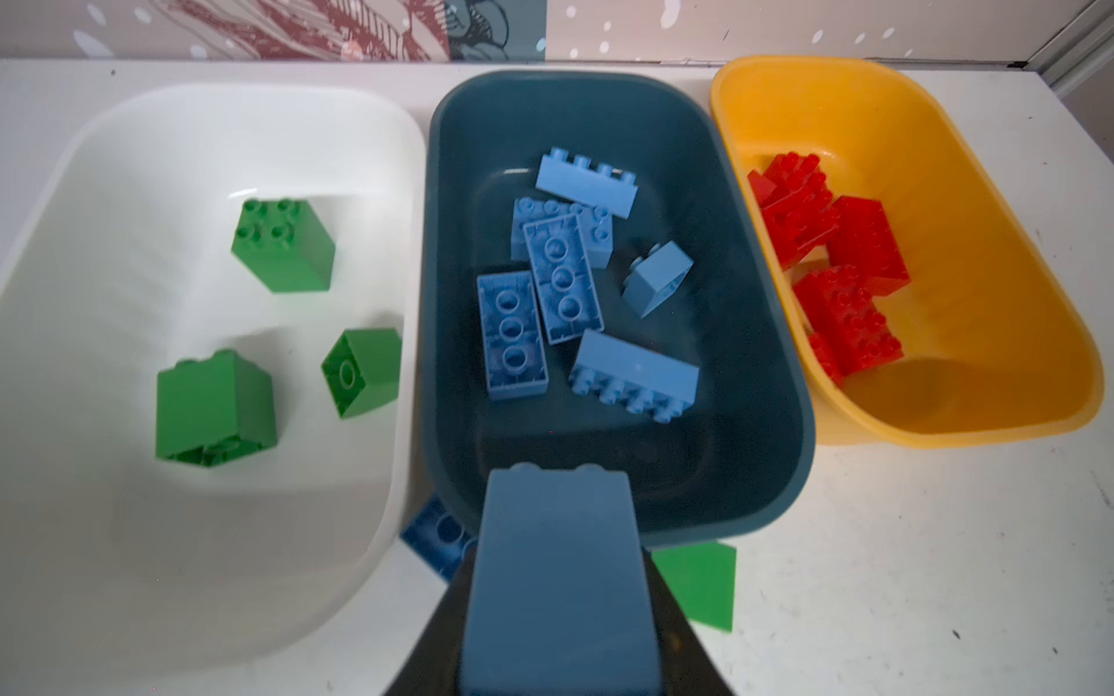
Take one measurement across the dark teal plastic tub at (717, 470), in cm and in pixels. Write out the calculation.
True size: about 16.6 cm
Edge pixels: (421, 303), (783, 314)
Size in pixels = sqrt((783 - 421)^2 + (314 - 303)^2) = 362 px
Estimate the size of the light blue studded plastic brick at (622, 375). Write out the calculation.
True size: about 6.3 cm
Edge pixels: (576, 359), (694, 400)
Size in pixels = sqrt((694 - 576)^2 + (400 - 359)^2) = 125 px
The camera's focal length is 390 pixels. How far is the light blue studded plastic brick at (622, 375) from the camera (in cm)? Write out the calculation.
Depth = focal length * true size / size in pixels = 390 * 6.3 / 125 = 19.7 cm
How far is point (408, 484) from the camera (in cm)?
14.4
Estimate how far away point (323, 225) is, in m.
0.251
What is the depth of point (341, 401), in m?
0.202
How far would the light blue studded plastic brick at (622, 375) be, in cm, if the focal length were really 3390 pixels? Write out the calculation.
Depth = focal length * true size / size in pixels = 3390 * 6.3 / 125 = 170.9 cm
